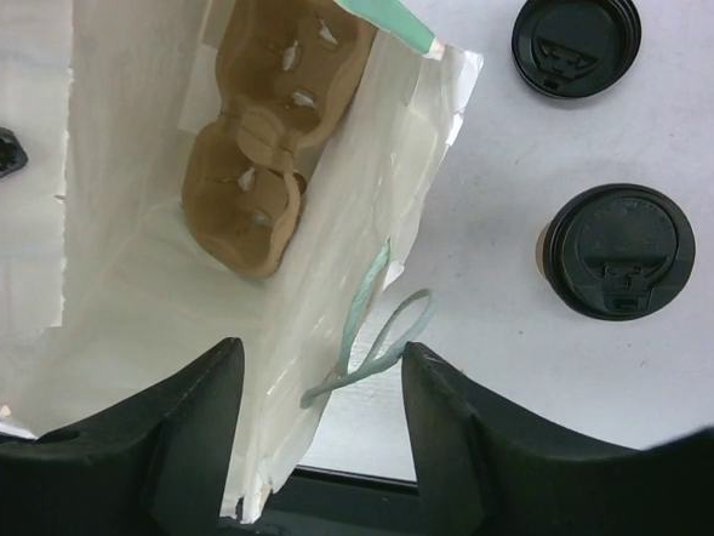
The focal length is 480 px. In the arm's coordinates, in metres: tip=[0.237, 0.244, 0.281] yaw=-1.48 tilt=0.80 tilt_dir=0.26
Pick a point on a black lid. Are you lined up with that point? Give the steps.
Black lid: pixel (572, 45)
Spot straight below the gripper: (379, 284)
Error right in the image: about 0.150 m
Error up in the image: about 0.191 m
Image right, in the arm's axes = (cos(yaw), sin(yaw)) = (cos(-1.48), sin(-1.48)) = (0.091, -0.996)
Image up, in the arm's axes = (-sin(yaw), cos(yaw)) = (0.996, 0.091)
Move = error right * image right + error up * image up = 0.150 * (0.091, -0.996) + 0.191 * (0.996, 0.091) = (0.204, -0.132) m
New position = tip + move = (0.237, 0.244) + (0.204, -0.132) = (0.441, 0.112) m
Length of the move = sqrt(0.204^2 + (-0.132)^2) = 0.243 m
Lined up (within 0.02 m)? 0.243 >= 0.02, so no
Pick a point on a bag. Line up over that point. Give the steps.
Bag: pixel (47, 342)
Spot straight below the gripper: (379, 284)
Error right in the image: about -0.140 m
Error up in the image: about -0.013 m
Image right, in the arm's axes = (cos(yaw), sin(yaw)) = (cos(-1.48), sin(-1.48)) = (0.091, -0.996)
Image up, in the arm's axes = (-sin(yaw), cos(yaw)) = (0.996, 0.091)
Move = error right * image right + error up * image up = -0.140 * (0.091, -0.996) + (-0.013) * (0.996, 0.091) = (-0.026, 0.138) m
New position = tip + move = (0.237, 0.244) + (-0.026, 0.138) = (0.211, 0.382) m
Length of the move = sqrt((-0.026)^2 + 0.138^2) = 0.140 m
Lined up before the move (within 0.02 m)? 0.140 >= 0.02, so no
